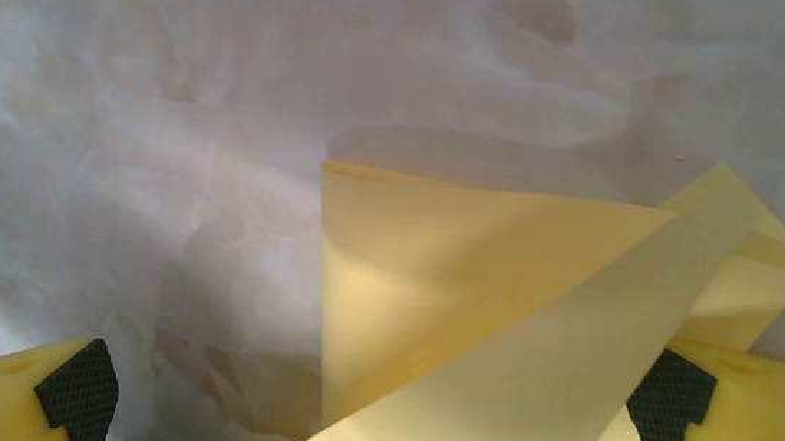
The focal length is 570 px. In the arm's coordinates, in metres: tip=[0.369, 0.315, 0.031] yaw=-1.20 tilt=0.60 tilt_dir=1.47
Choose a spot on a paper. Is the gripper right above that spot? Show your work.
Paper: at (497, 322)
Going straight down, the gripper lands at: (420, 327)
Gap right in the image: about 0.014 m
Gap up in the image: about 0.004 m
Image right, in the arm's axes = (cos(yaw), sin(yaw)) = (cos(-1.20), sin(-1.20)) = (0.362, -0.932)
Image up, in the arm's axes = (-sin(yaw), cos(yaw)) = (0.932, 0.362)
Move = gap right * image right + gap up * image up = 0.014 * (0.362, -0.932) + 0.004 * (0.932, 0.362) = (0.009, -0.012) m
New position = tip + move = (0.369, 0.315) + (0.009, -0.012) = (0.378, 0.303) m
Length of the move = sqrt(0.009^2 + (-0.012)^2) = 0.015 m
Lined up (within 0.02 m)? 0.015 < 0.02, so yes
